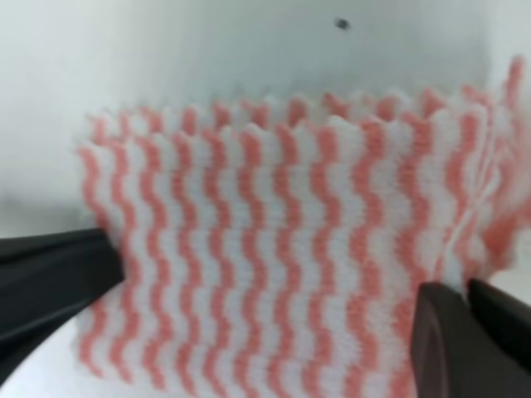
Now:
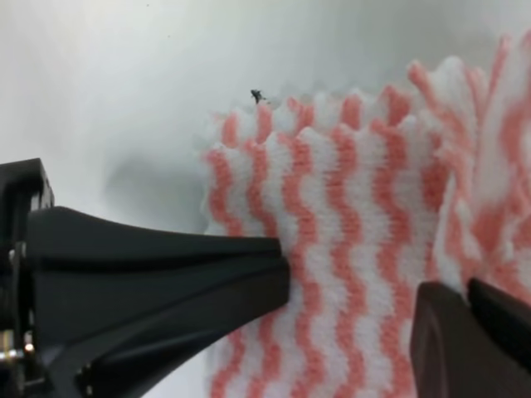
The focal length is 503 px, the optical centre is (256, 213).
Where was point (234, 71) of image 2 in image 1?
[99, 95]
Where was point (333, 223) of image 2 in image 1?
[178, 209]
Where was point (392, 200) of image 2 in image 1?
[217, 185]
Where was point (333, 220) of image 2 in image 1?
[177, 206]
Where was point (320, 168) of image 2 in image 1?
[166, 166]
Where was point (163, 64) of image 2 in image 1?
[45, 94]
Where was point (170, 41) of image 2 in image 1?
[48, 75]
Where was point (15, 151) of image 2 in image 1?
out of view
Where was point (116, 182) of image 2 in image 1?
[18, 199]
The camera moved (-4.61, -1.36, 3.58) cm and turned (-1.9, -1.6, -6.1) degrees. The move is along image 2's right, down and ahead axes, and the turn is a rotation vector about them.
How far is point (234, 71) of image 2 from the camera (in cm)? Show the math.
Same point in image 1: (99, 95)
Lens distortion: small
With the camera's turn undone = (99, 95) rotated by (1.9, 1.6, 6.1) degrees = (127, 63)
Disparity in x = 127 - 234 = -107 px
Pixels from centre = 127 - 256 = -129 px
Depth = (focal length × move right - pixels from centre × move ahead) / disparity = (503 × (-4.61) - (-129) × 3.58) / (-107) = (-2318.83 - (-461.82)) / (-107) = -1857.01 / (-107) = 17.4 cm
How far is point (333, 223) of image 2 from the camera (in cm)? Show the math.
Same point in image 1: (178, 209)
Lens distortion: small
With the camera's turn undone = (178, 209) rotated by (1.9, 1.6, 6.1) degrees = (194, 185)
Disparity in x = 194 - 333 = -139 px
Pixels from centre = 194 - 256 = -62 px
Depth = (focal length × move right - pixels from centre × move ahead) / disparity = (503 × (-4.61) - (-62) × 3.58) / (-139) = (-2318.83 - (-221.96)) / (-139) = -2096.87 / (-139) = 15.1 cm
